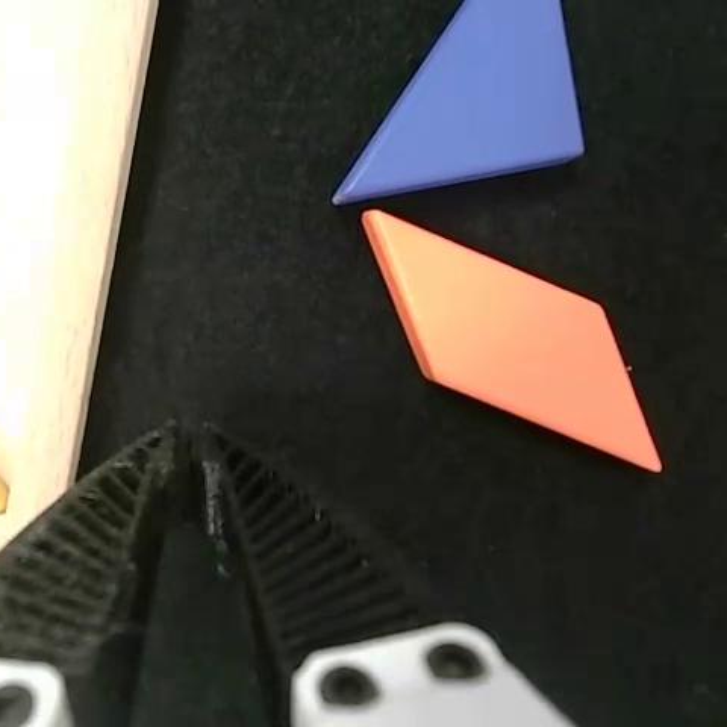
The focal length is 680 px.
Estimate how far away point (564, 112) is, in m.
0.133
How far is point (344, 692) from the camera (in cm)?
7.6
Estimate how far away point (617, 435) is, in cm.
13.7
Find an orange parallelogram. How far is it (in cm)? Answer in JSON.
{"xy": [514, 341], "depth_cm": 13.4}
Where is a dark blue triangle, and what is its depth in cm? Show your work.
Position in the image: (482, 105)
Edge pixels: (435, 42), (461, 182)
Size in pixels = √((461 - 435)² + (182 - 42)²) = 142 px
True size ≈ 2.7 cm
Depth = focal length · true size / size in pixels = 680 · 2.7 / 142 = 12.9 cm
